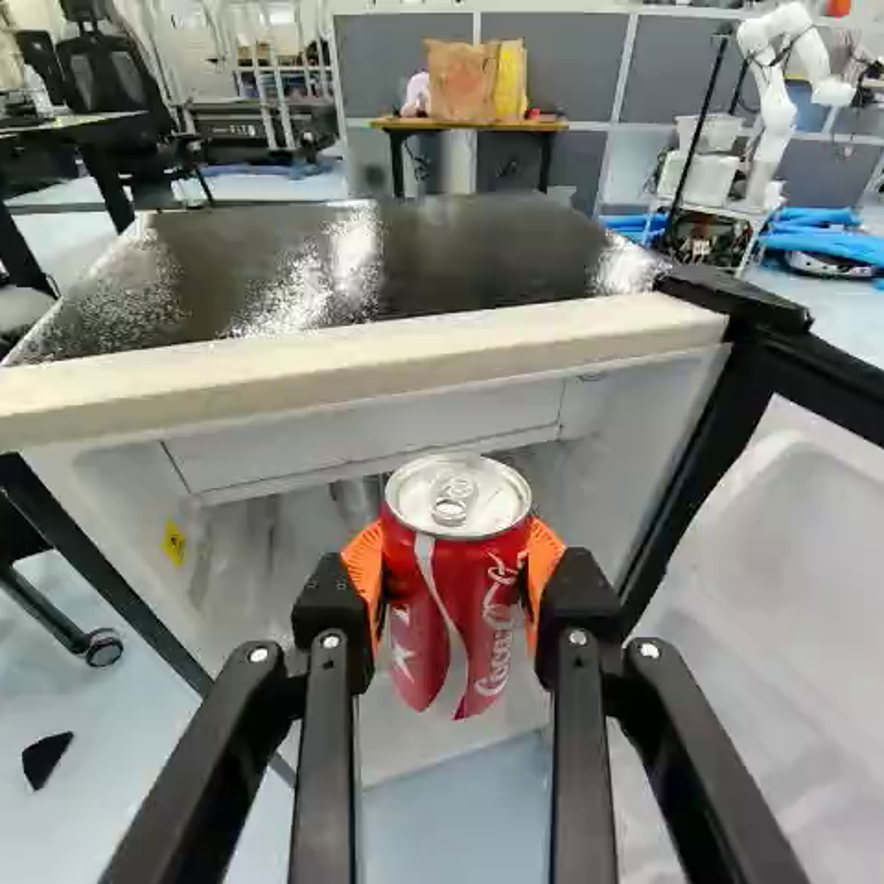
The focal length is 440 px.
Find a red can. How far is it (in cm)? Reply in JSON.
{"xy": [455, 597], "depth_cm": 15.4}
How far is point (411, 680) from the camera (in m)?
0.185
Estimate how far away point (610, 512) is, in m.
0.434
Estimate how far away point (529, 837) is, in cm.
69.9
